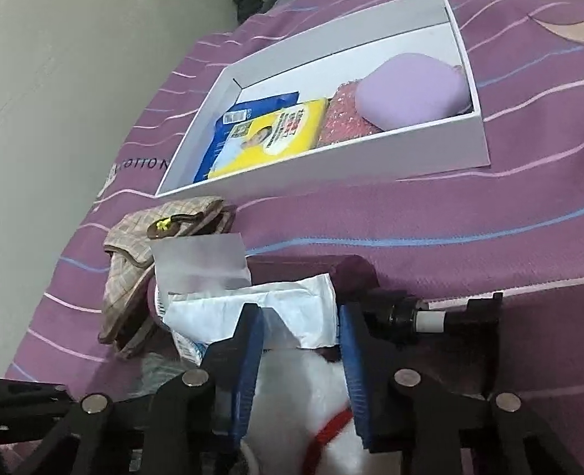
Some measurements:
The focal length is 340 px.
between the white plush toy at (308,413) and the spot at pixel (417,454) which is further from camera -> the white plush toy at (308,413)
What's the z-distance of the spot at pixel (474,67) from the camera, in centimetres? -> ~20.7 centimetres
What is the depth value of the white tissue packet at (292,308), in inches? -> ~4.5 inches
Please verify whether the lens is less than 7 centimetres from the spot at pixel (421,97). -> no
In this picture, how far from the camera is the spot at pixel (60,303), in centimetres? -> ~26.8 centimetres
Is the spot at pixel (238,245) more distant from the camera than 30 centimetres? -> no
